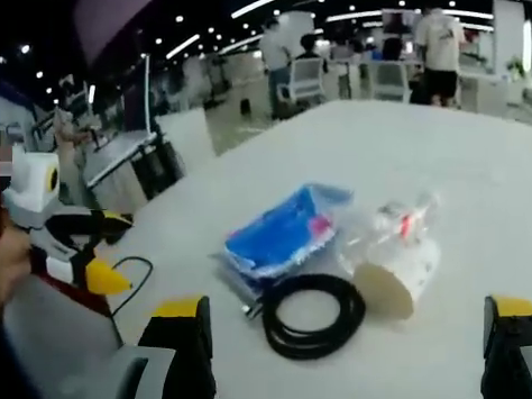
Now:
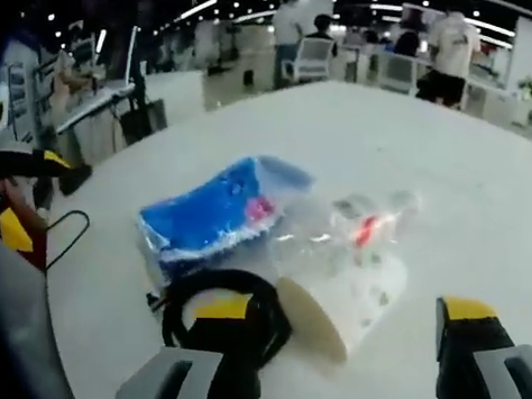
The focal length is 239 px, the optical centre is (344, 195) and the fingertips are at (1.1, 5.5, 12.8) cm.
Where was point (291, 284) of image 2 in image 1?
[371, 268]
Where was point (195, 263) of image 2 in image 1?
[280, 275]
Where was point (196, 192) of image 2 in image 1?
[266, 220]
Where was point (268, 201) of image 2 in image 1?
[326, 218]
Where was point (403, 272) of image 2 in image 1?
[437, 248]
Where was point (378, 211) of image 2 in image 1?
[411, 210]
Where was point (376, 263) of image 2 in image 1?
[418, 244]
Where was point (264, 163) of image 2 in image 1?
[317, 189]
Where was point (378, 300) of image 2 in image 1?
[425, 268]
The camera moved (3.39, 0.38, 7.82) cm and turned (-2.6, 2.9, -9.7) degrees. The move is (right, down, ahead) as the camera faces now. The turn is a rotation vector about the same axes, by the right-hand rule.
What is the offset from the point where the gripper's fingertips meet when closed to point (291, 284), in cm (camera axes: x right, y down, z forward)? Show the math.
Match in image 1: (371, 268)
Lens distortion: small
Without the rotation = (371, 268) rotated by (2.6, -2.9, 9.7) degrees = (347, 259)
Disparity in x = 347 - 291 = 56 px
Pixels from centre = 347 - 344 = 3 px
Depth = (focal length × move right - pixels from centre × move ahead) / disparity = (239 × 3.39 - 3 × 7.82) / 56 = (810.21 - 23.46) / 56 = 786.75 / 56 = 14.0 cm
Right of the camera ≈ -3.4 cm
Down from the camera ≈ 5.6 cm
Offset = (right, down, depth) - fingertips = (-3.4, 5.6, 14.0) - (1.1, 5.5, 12.8) = (-4.5, 0.1, 1.2) cm
Would closing now pinch that exact spot? maybe
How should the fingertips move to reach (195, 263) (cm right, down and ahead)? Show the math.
Match in image 1: (280, 275)
Lens distortion: too large to triangulate
Estimated depth ≈ 17.9 cm
Right of the camera ≈ -13.5 cm
Down from the camera ≈ 6.1 cm
Offset = (right, down, depth) - fingertips = (-13.5, 6.1, 17.9) - (1.1, 5.5, 12.8) = (-14.6, 0.6, 5.1) cm
Would closing now pinch that exact spot? no
